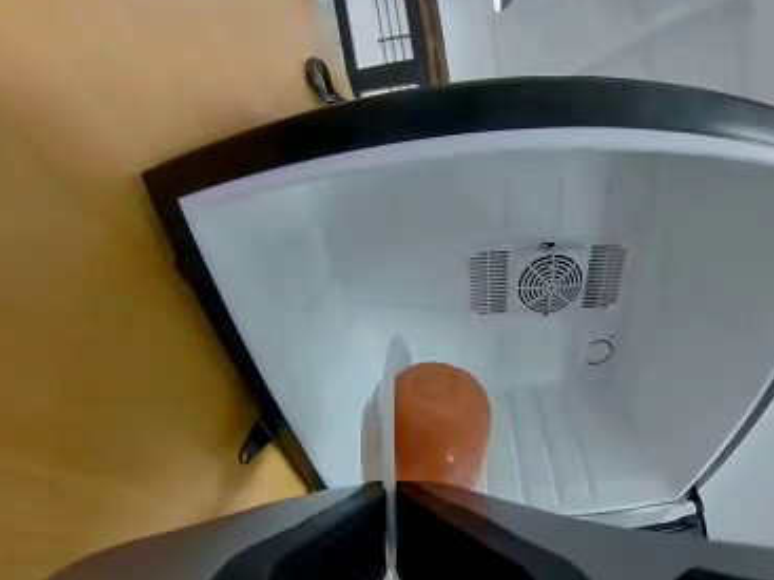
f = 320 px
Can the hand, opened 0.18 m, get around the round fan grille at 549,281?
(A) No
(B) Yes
(B)
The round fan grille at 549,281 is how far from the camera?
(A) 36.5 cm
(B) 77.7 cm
(A)
